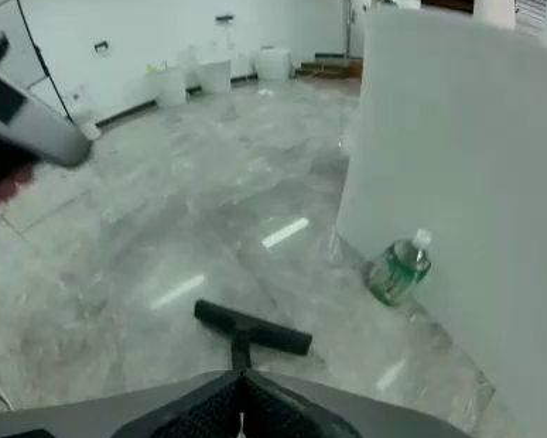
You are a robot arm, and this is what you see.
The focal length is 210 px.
Question: So which is further, the point at (x=250, y=327) or the point at (x=361, y=157)?
Answer: point at (x=361, y=157)

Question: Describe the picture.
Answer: A black T-shaped tool is held over a shiny grey floor, with a green bottle beside a white panel and white bins along the far wall.

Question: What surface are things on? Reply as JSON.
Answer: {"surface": "shiny grey marble-look floor"}

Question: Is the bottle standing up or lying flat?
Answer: The bottle is standing up, with a slight tilt in the view.

Question: closer to camera: the point at (x=399, y=136) or the point at (x=202, y=85)?
Answer: point at (x=399, y=136)

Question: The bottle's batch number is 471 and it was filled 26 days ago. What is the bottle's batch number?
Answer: The bottle's batch number is 471.

Question: camera to the point at (x=110, y=108) distance pls
Measure in millimetres. Digits only.
Answer: 2408

